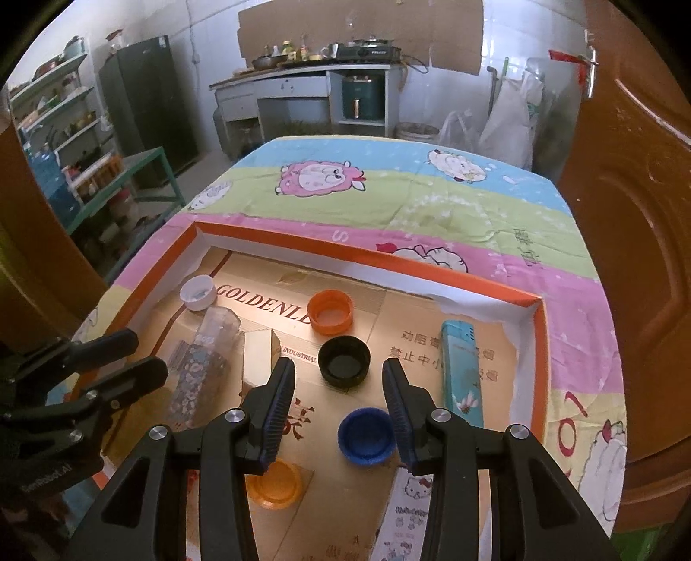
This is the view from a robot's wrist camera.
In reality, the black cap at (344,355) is 29 millimetres wide.
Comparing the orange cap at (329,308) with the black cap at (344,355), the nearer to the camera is the black cap.
